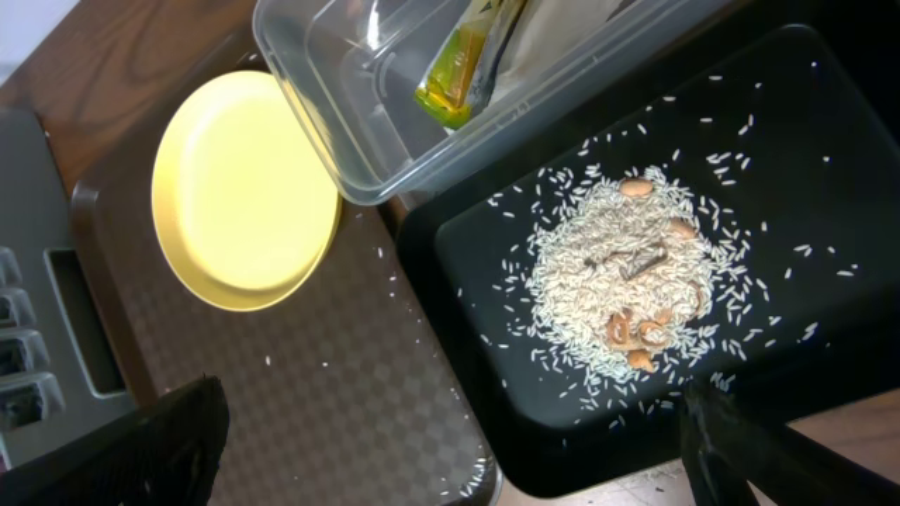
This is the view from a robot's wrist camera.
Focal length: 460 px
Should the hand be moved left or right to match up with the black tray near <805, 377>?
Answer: right
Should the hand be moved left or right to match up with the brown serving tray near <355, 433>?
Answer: left
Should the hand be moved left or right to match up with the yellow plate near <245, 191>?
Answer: left
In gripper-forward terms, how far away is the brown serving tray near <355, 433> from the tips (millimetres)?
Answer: approximately 182 mm
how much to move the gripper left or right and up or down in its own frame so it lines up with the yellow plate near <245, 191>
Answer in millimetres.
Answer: left 166 mm, then down 39 mm
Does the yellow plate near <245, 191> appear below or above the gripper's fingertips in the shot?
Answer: above
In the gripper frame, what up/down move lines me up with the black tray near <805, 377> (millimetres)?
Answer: down 87 mm
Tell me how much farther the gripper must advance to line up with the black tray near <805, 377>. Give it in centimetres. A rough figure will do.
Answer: approximately 12 cm
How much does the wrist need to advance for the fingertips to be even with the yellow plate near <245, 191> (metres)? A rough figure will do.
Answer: approximately 0.28 m
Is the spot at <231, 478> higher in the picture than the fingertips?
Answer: no
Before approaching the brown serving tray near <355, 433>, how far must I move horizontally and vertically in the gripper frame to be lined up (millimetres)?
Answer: left 69 mm, then down 196 mm
